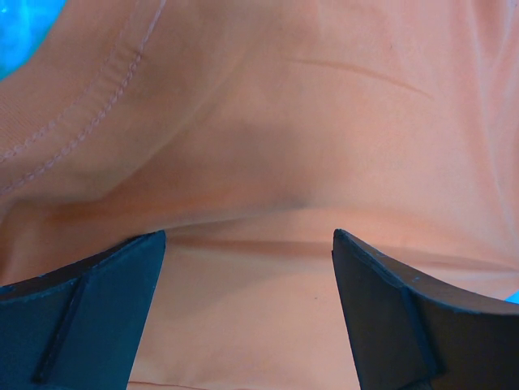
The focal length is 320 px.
Measured from the fingertips, the orange cloth at 247,127 is 5.0 centimeters away.
